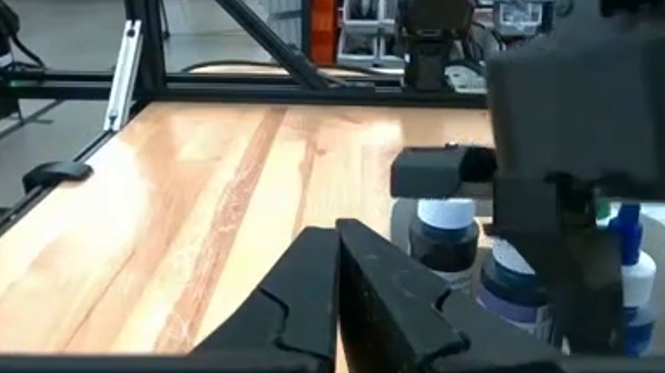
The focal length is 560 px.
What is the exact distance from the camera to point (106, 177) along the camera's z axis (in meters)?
0.518

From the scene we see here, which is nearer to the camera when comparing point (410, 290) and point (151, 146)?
point (410, 290)

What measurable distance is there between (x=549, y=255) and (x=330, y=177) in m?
0.340

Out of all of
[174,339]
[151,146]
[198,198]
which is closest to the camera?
[174,339]

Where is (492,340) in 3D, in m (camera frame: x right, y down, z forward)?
(0.017, 0.017, 0.064)

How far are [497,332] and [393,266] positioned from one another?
2.2cm

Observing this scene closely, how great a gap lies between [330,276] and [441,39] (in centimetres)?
64.8

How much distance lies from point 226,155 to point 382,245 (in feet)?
1.611

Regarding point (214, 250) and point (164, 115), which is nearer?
point (214, 250)

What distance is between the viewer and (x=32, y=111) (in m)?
3.125

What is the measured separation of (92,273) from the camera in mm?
383

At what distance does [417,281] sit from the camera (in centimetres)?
8.0

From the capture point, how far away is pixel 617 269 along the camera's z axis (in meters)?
0.211

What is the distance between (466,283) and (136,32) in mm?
546

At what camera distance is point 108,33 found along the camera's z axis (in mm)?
3693

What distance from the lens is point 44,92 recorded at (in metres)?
0.735

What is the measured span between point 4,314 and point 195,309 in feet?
0.393

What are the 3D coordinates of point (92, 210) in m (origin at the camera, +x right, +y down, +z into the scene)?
(-0.202, 0.021, 0.460)

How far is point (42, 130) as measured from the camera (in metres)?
2.834

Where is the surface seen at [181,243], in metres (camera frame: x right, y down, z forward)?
(-0.115, 0.043, 0.420)

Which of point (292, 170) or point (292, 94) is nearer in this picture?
point (292, 170)

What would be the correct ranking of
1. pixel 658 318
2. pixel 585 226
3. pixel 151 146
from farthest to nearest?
pixel 151 146
pixel 658 318
pixel 585 226

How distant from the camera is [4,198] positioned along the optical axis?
2161 mm
